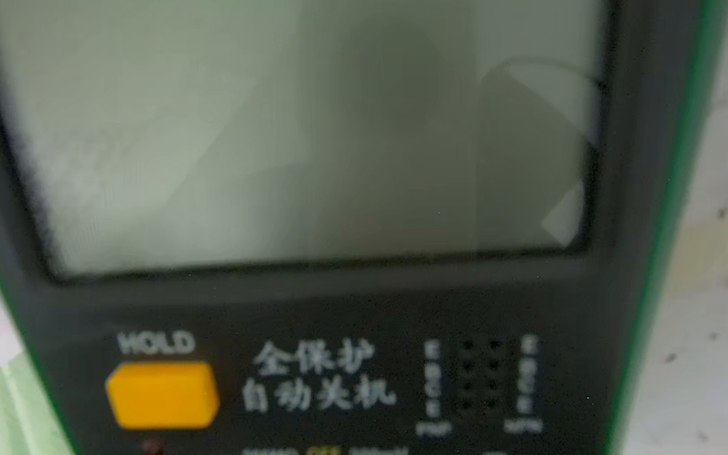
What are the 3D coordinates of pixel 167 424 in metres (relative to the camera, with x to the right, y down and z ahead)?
(-0.024, 0.023, 0.053)

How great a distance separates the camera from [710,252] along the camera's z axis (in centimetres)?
7.8

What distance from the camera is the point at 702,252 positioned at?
3.09 inches

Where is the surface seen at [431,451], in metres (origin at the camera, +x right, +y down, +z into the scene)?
(0.008, 0.026, 0.055)

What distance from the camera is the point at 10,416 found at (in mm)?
101

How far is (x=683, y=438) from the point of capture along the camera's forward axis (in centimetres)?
9.2

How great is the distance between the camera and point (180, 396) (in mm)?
52

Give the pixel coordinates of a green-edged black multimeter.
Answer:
(307, 339)

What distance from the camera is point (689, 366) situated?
0.282 ft

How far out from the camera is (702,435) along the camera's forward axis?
91 mm

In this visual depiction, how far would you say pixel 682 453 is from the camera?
9.3 centimetres
